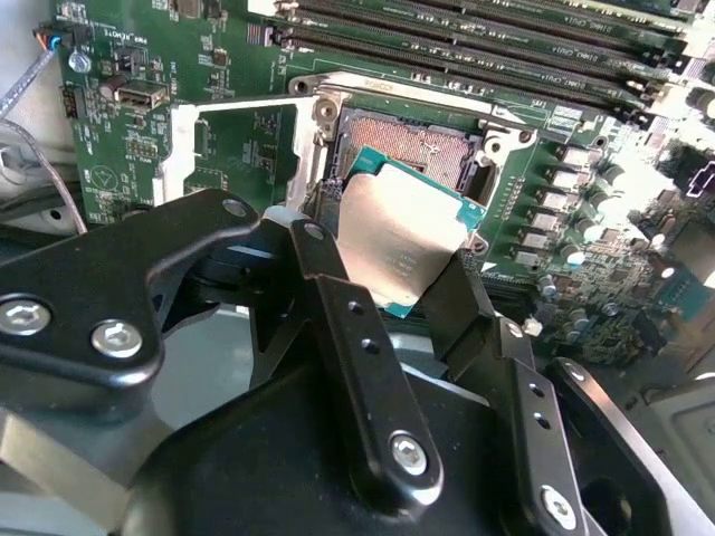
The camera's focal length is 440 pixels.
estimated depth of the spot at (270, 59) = 17.0 cm
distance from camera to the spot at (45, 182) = 22.2 cm
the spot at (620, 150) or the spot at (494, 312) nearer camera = the spot at (494, 312)
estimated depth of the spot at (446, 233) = 14.5 cm
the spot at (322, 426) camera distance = 6.8 cm
